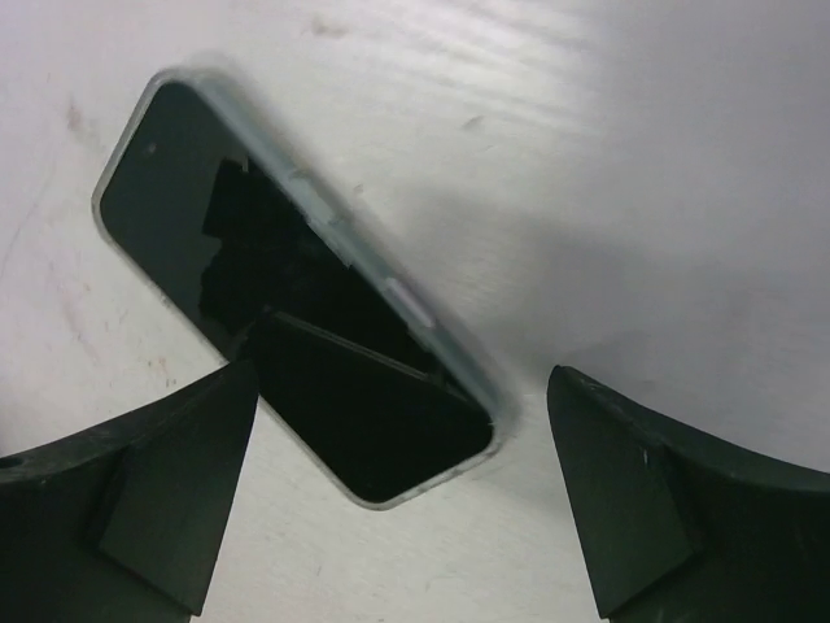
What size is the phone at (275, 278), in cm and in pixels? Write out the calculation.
Actual size ≈ 15.5 cm
Opposite edges: (131, 117), (450, 474)
Apparent size = √((450 − 131)² + (474 − 117)²) = 479 px
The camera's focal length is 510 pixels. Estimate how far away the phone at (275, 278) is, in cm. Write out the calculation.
Distance from the camera = focal length × actual size / apparent size = 510 × 15.5 / 479 = 16.5 cm
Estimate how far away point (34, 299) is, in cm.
22.2
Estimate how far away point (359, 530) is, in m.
0.208
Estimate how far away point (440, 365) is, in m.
0.158
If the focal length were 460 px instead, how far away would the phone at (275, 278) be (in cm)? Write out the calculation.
Distance from the camera = focal length × actual size / apparent size = 460 × 15.5 / 479 = 14.9 cm
